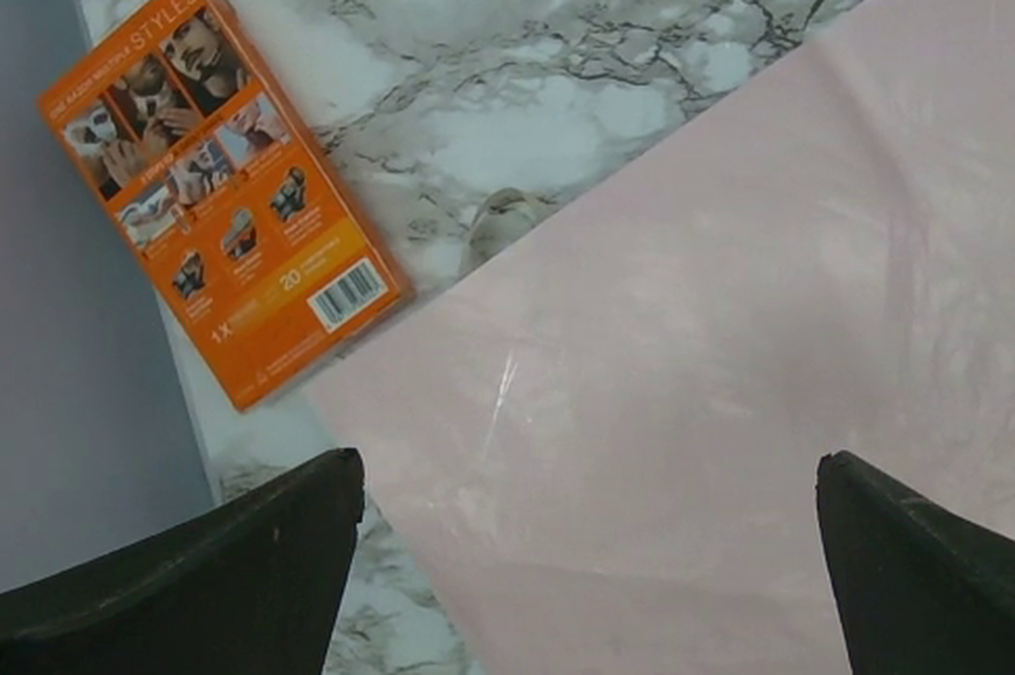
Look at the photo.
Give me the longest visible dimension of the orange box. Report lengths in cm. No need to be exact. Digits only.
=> 18
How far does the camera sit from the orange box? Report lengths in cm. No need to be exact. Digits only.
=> 37
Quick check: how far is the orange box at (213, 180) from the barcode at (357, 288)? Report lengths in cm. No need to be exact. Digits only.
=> 8
